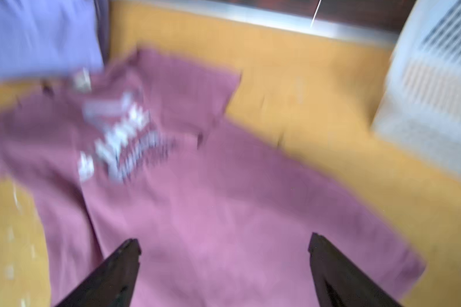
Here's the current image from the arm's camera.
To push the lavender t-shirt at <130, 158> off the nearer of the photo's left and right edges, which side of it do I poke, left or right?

right

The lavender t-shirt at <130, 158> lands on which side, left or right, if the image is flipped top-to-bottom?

left

